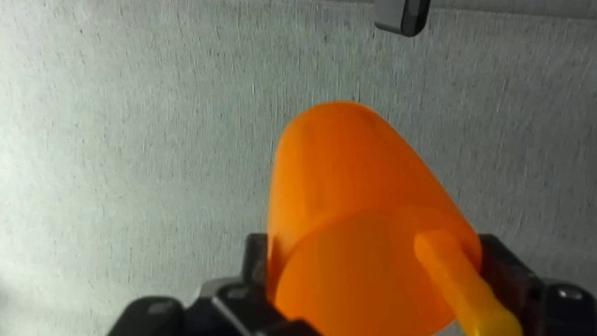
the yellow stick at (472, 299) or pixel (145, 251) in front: The yellow stick at (472, 299)
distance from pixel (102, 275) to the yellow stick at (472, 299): 1132 mm
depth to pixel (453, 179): 872 mm
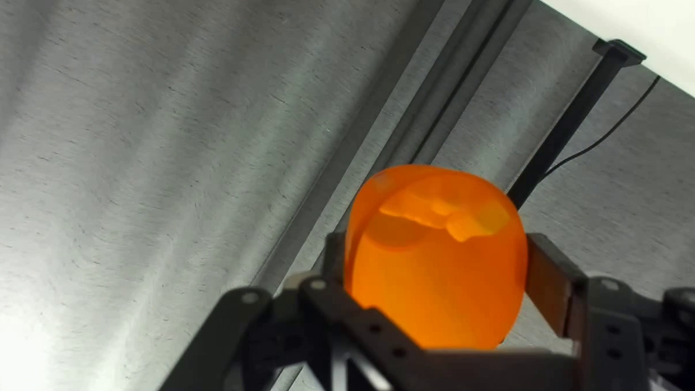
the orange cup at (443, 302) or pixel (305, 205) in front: The orange cup at (443, 302)
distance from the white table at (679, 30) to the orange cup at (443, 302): 428 mm
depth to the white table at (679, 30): 418 mm
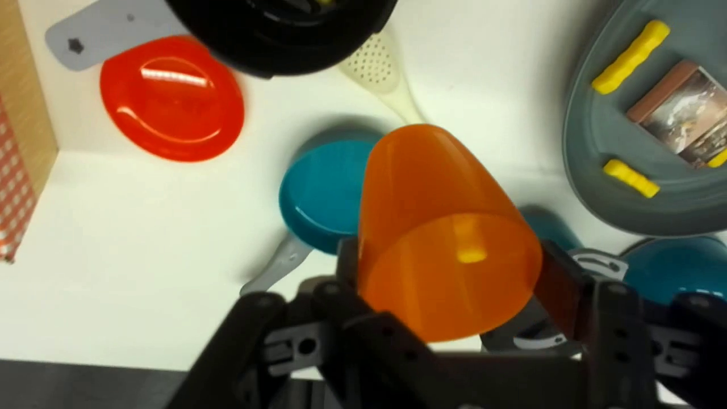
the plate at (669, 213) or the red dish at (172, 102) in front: The red dish
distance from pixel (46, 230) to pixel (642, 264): 542 mm
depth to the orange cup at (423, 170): 161 mm
